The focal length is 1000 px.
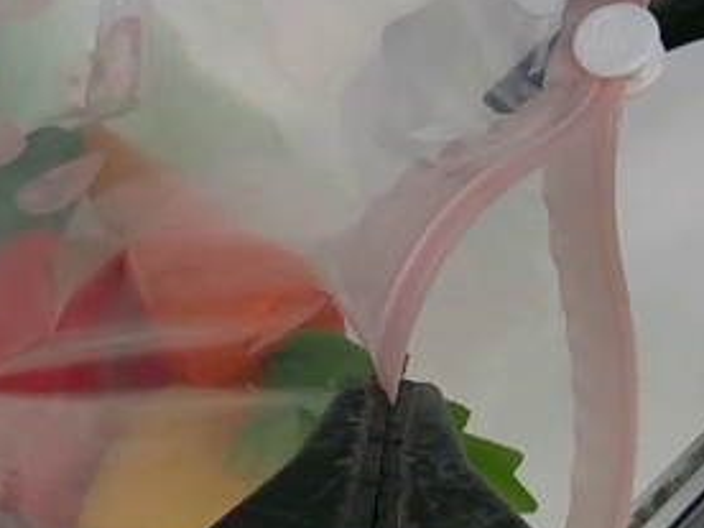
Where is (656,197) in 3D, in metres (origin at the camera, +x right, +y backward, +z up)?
(0.157, -0.502, 0.034)

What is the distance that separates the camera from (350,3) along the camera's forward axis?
1.421ft

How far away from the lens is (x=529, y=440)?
0.45 meters

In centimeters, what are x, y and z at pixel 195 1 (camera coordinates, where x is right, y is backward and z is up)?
(-6.3, -41.4, 10.7)

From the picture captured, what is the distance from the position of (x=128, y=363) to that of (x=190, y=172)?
0.487 feet

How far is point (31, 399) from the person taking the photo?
259mm

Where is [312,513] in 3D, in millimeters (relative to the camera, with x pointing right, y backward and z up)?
(-4, -92, -23)

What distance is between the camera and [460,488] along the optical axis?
0.10m

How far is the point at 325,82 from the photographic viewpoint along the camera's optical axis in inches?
16.43

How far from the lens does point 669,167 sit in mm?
508

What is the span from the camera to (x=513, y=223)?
1.520 feet

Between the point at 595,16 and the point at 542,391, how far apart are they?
0.29 metres

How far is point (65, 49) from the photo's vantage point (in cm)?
39.1

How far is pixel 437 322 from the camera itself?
0.44 metres
